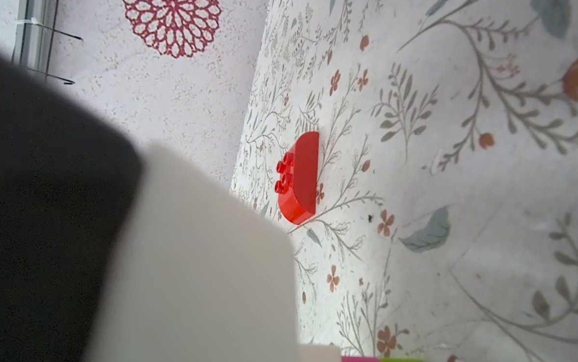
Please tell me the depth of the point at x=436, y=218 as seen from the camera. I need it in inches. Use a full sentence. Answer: The range from the camera to the point at x=436, y=218 is 5.0 in.
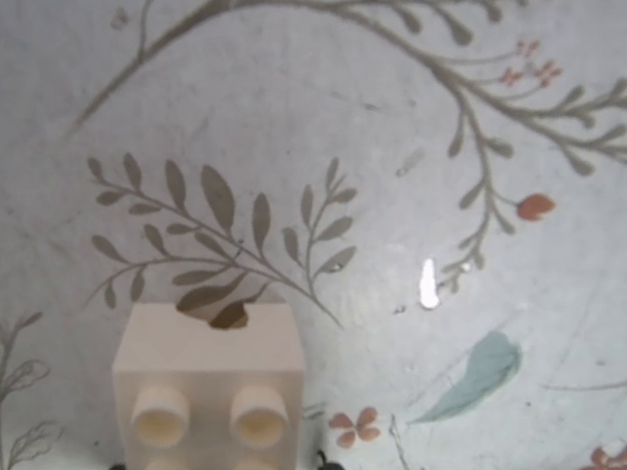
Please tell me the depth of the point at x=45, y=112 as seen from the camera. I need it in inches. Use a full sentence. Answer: The range from the camera to the point at x=45, y=112 is 2.2 in.
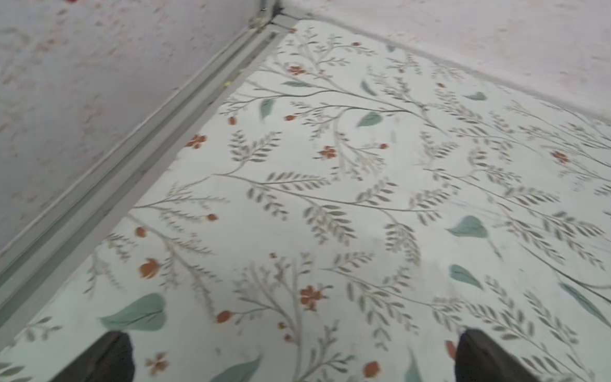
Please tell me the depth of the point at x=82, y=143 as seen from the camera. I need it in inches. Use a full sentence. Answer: The range from the camera to the point at x=82, y=143 is 10.6 in.
